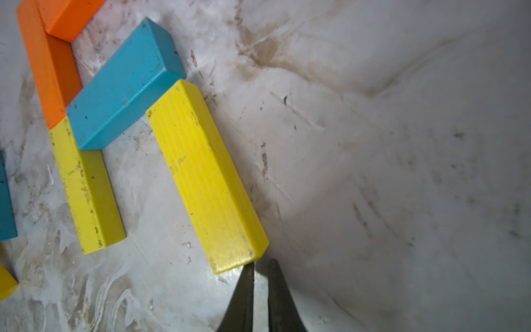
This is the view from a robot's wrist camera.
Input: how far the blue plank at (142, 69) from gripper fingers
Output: 11.7 cm.
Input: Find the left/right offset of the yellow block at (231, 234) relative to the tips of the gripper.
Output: Left 1.5 cm.
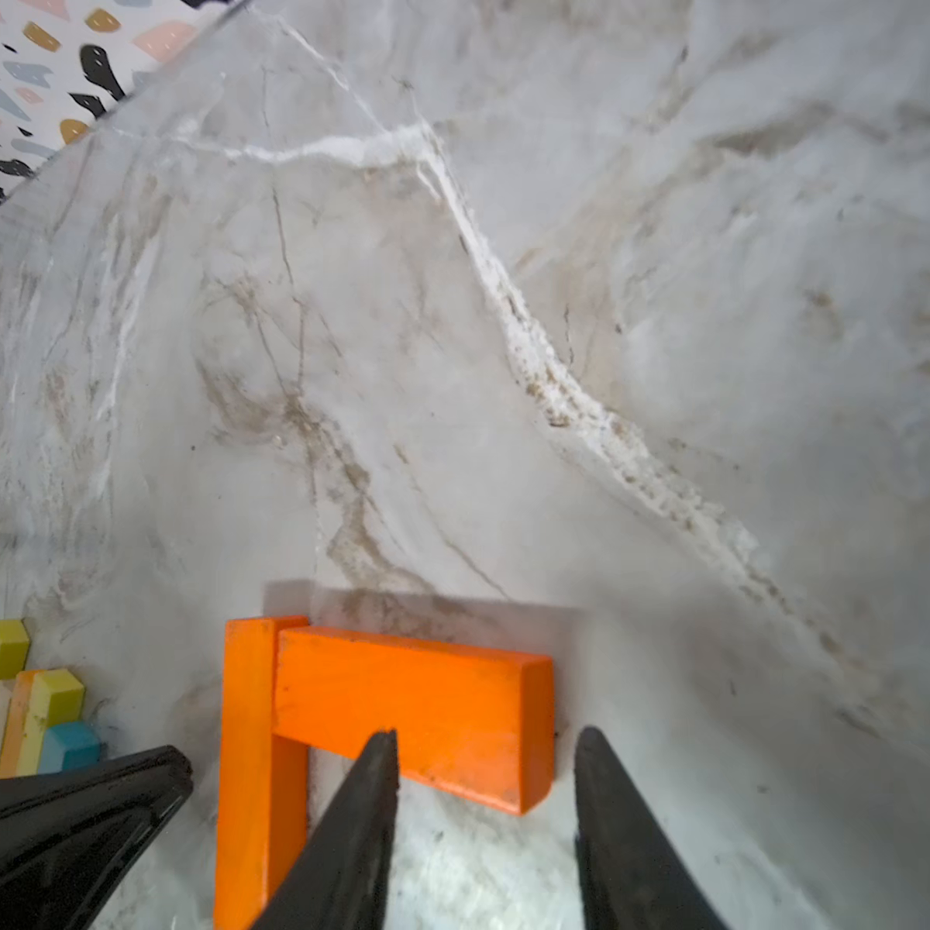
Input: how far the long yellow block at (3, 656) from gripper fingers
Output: 37.2 cm.
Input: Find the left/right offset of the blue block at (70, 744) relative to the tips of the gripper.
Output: Left 19.7 cm.
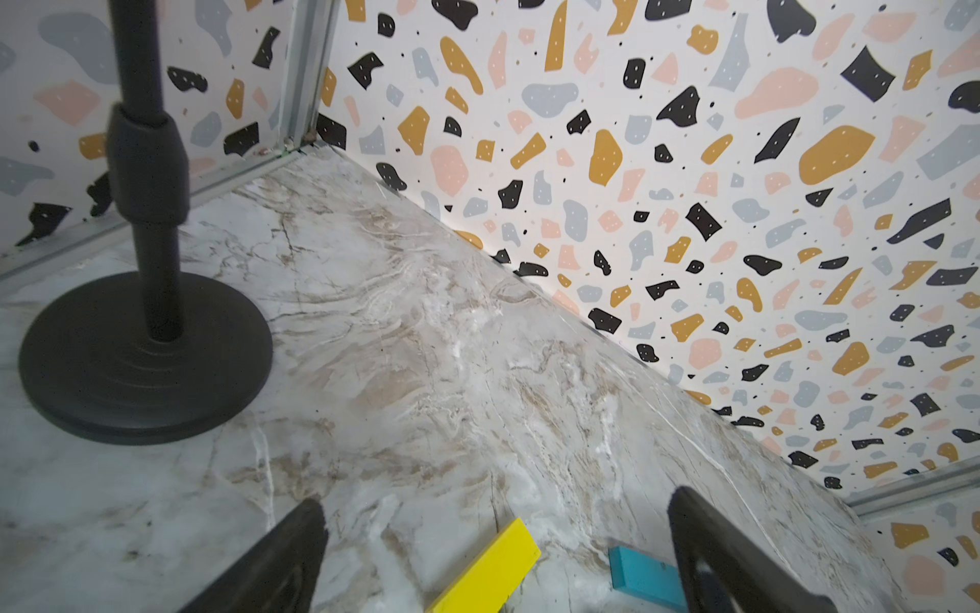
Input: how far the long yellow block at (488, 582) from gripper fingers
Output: 17.5 cm.
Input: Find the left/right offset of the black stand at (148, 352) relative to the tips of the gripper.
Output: Left 19.6 cm.
